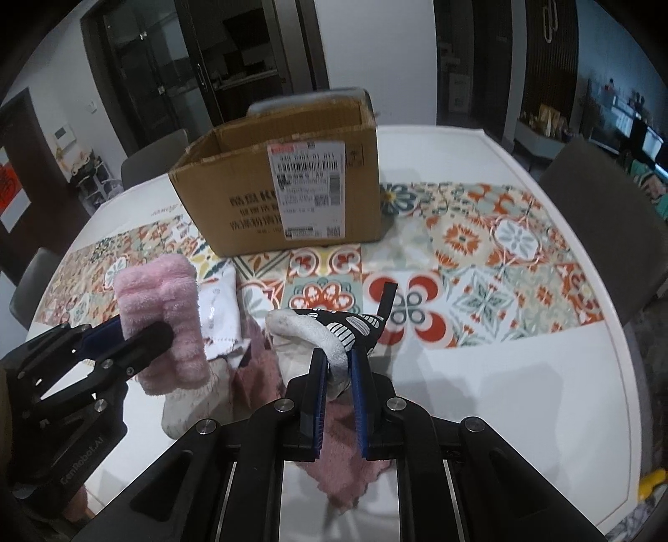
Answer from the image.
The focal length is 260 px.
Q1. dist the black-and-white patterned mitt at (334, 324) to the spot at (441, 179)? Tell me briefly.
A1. About 39.0 cm.

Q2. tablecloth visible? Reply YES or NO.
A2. YES

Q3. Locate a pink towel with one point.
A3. (342, 442)

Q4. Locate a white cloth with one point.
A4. (217, 308)

